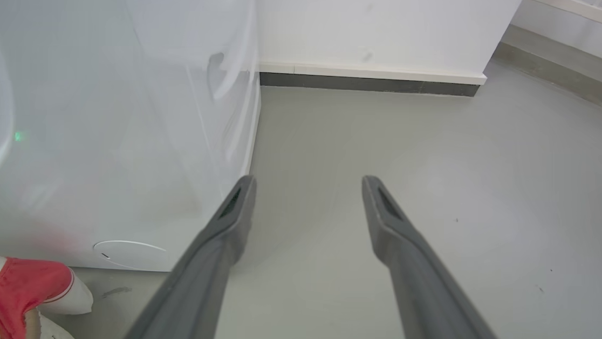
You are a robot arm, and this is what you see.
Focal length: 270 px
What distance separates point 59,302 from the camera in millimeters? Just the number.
324
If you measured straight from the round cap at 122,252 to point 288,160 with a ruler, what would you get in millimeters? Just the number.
376
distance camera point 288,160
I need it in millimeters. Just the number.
639
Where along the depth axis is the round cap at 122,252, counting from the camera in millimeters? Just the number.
360
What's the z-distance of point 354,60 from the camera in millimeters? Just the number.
780
